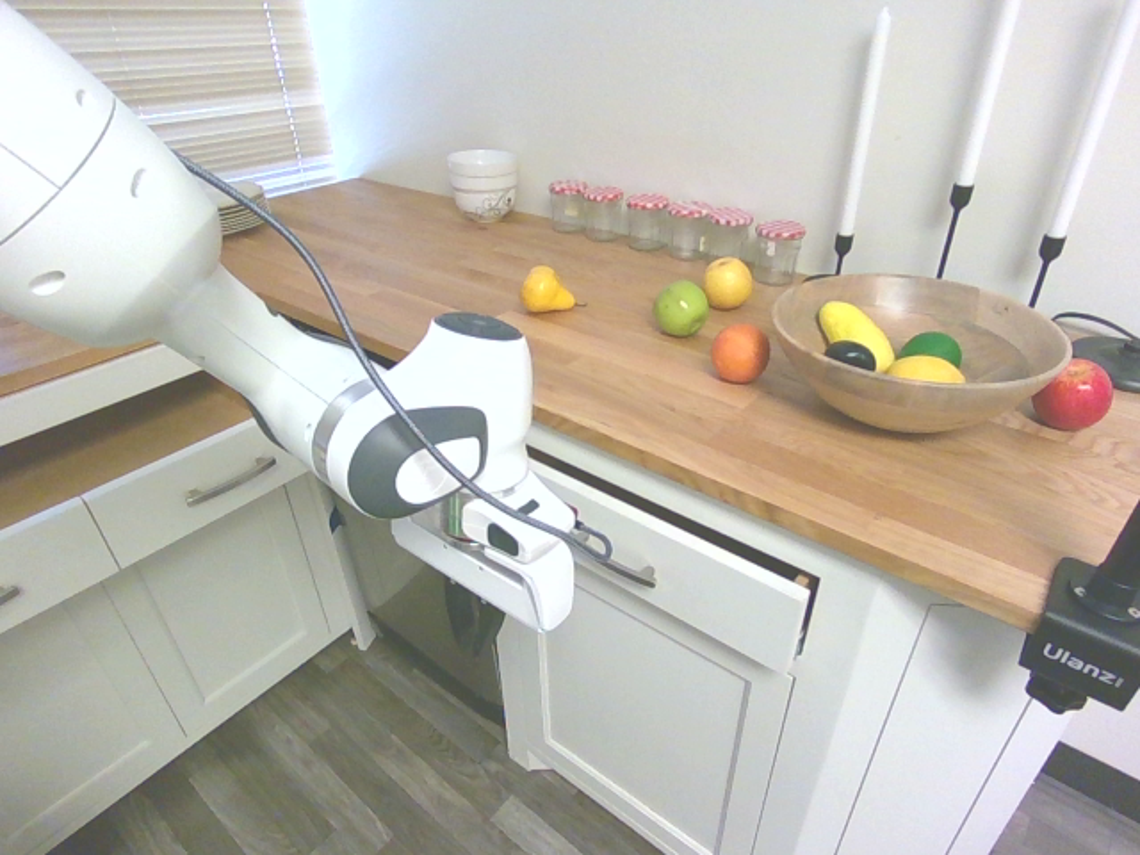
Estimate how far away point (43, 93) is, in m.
0.262
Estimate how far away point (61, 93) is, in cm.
26.8
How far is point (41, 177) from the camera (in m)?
0.264
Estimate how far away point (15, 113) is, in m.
0.254
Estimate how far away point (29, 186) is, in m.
0.262
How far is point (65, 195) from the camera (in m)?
0.271
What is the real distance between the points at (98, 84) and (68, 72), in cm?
1.5
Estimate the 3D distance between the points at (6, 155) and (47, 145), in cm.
1.4
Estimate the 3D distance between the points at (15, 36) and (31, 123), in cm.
3.3
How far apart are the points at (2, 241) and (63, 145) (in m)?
0.044
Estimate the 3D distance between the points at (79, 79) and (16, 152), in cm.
4.5
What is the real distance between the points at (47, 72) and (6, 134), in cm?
3.2
